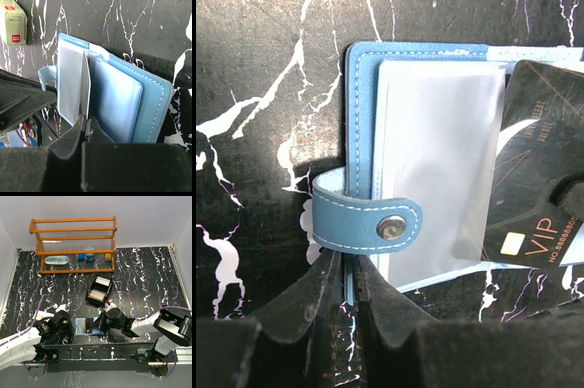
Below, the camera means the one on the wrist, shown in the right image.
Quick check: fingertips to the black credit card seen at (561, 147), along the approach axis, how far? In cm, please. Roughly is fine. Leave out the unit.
3
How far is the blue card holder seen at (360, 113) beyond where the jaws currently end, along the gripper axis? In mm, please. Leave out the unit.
25
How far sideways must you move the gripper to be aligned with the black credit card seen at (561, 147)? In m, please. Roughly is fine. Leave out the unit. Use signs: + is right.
+0.09
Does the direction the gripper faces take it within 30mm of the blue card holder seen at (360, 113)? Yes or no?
No
